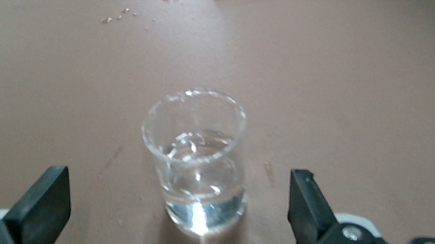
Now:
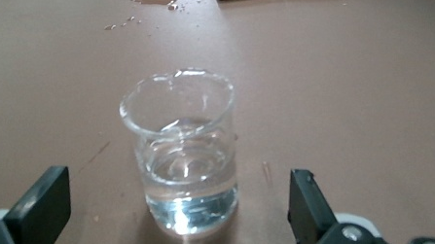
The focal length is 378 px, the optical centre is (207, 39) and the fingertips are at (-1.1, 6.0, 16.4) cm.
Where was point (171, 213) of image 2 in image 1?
[189, 216]
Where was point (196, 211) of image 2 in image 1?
[211, 214]
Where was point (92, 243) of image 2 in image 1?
out of view
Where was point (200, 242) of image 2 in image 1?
[216, 241]
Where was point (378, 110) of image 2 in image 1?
[367, 108]
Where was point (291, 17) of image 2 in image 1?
[283, 7]
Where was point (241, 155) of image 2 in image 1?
[245, 156]
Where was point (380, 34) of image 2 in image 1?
[366, 27]
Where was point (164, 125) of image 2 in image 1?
[177, 136]
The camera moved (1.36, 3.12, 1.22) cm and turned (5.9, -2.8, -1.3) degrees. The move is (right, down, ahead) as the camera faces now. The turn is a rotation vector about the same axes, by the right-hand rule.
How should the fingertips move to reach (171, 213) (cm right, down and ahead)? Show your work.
Match in image 1: (189, 216)
Lens distortion: small
Without the rotation = (189, 216) rotated by (-5.9, 2.8, 1.3) degrees = (202, 265)
Parallax in y = 265 − 213 = 52 px
Pixels from centre = 265 − 39 = 226 px
Depth = (focal length × move down − pixels from centre × move ahead) / parallax = (378 × 3.12 − 226 × 1.22) / 52 = (1179.36 − 275.72) / 52 = 903.64 / 52 = 17.4 cm
Right of the camera = (x − centre x) × depth / focal length = (171 − 207) × 17.4 / 378 = -1.7 cm
Down from the camera = (y − centre y) × depth / focal length = (213 − 39) × 17.4 / 378 = 8.0 cm
From the fingertips = (right, down, depth) − fingertips = (-1.7, 8.0, 17.4) − (-1.1, 6.0, 16.4) = (-0.6, 2.0, 1.0) cm
Between the fingers? no
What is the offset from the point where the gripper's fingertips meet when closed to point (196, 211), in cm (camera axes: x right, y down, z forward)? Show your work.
Match in image 1: (211, 214)
Lens distortion: small
Without the rotation = (211, 214) rotated by (-5.9, 2.8, 1.3) degrees = (226, 264)
Parallax in y = 264 − 211 = 53 px
Pixels from centre = 264 − 39 = 225 px
Depth = (focal length × move down − pixels from centre × move ahead) / parallax = (378 × 3.12 − 225 × 1.22) / 53 = (1179.36 − 274.5) / 53 = 904.86 / 53 = 17.1 cm
Right of the camera = (x − centre x) × depth / focal length = (196 − 207) × 17.1 / 378 = -0.5 cm
Down from the camera = (y − centre y) × depth / focal length = (211 − 39) × 17.1 / 378 = 7.8 cm
From the fingertips = (right, down, depth) − fingertips = (-0.5, 7.8, 17.1) − (-1.1, 6.0, 16.4) = (0.6, 1.8, 0.7) cm
Between the fingers? no
